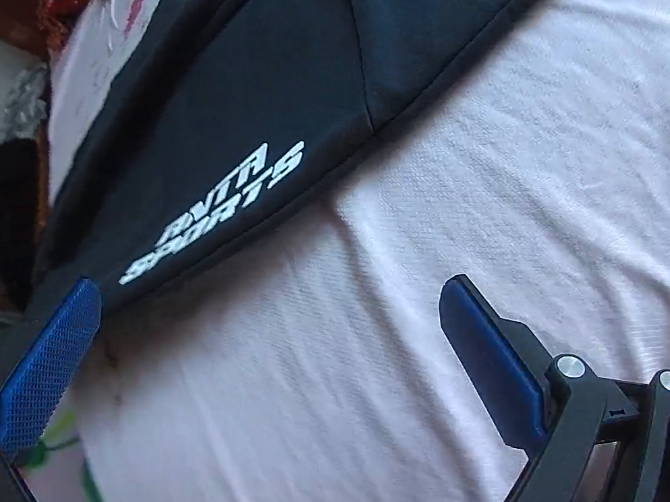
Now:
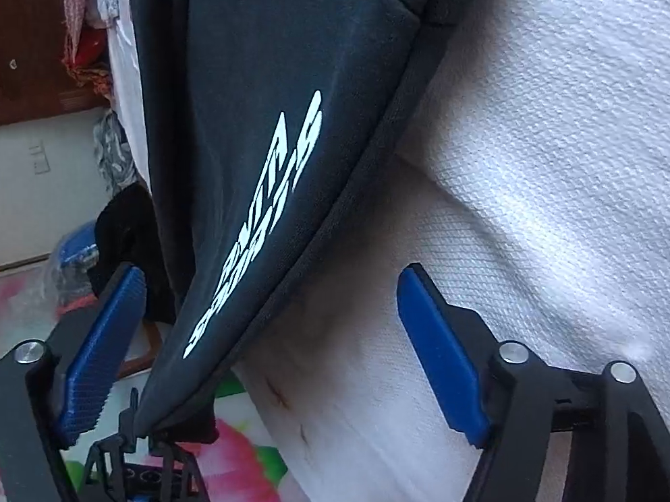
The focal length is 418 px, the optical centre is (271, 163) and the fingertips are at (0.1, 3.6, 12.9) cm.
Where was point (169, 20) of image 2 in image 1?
[191, 39]
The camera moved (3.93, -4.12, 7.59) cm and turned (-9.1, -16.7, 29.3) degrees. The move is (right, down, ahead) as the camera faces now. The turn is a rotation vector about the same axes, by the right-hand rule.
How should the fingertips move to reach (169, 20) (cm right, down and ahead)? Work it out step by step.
Same point in image 1: (191, 39)
Lens distortion: small
Corrected for the turn = (191, 39) rotated by (9.1, 16.7, -29.3) degrees = (240, -2)
Parallax in x = 240 − 169 = 71 px
Pixels from centre = 240 − 271 = -31 px
Depth = (focal length × move right − pixels from centre × move ahead) / parallax = (418 × 3.93 − (-31) × 7.59) / 71 = (1642.74 − (-235.29)) / 71 = 1878.03 / 71 = 26.5 cm
Right of the camera ≈ -6.9 cm
Down from the camera ≈ -9.7 cm
Offset = (right, down, depth) − fingertips = (-6.9, -9.7, 26.5) − (0.1, 3.6, 12.9) = (-7.0, -13.3, 13.6) cm
Is that point where the fingertips would close? no
